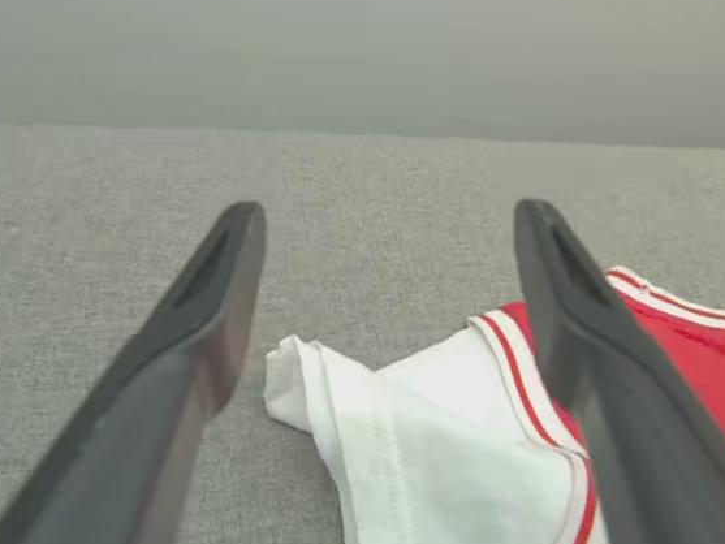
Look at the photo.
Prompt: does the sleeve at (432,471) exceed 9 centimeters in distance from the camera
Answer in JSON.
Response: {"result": true}

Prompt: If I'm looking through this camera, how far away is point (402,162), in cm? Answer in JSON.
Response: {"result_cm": 39}

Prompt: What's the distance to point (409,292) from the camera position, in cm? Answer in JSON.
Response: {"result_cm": 30}

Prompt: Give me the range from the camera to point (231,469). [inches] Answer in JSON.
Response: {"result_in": 9}

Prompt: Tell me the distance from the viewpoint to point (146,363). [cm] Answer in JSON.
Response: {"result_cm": 8}

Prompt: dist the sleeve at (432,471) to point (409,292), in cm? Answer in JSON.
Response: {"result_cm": 10}

